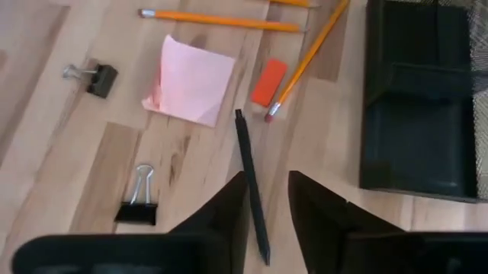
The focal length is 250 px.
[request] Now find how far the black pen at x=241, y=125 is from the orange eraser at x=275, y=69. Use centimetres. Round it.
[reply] Estimated: 7cm.
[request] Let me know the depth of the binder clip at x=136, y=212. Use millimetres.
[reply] Approximately 228mm.
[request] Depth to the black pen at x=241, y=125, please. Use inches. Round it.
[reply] Somewhere near 10in.
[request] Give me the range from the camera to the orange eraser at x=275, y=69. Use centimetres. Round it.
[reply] Roughly 25cm from the viewpoint.
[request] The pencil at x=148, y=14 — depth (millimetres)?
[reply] That's 270mm.
